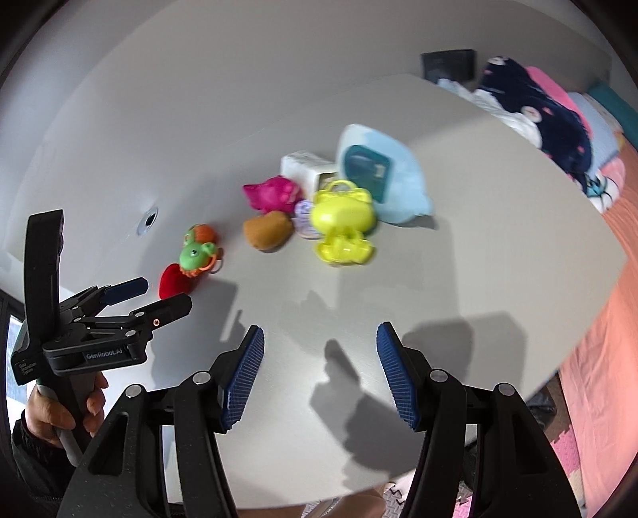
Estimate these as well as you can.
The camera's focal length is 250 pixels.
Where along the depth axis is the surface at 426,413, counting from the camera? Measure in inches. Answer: Maybe 2.4 in.
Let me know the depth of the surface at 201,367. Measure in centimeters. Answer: Depth: 19.8 cm.
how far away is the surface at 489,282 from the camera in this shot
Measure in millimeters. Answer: Approximately 156 mm.
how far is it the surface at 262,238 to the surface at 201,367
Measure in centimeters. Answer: 13.5 cm
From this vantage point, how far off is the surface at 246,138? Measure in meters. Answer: Roughly 0.356 m from the viewpoint.
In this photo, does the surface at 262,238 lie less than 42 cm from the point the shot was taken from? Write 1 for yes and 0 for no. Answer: 1
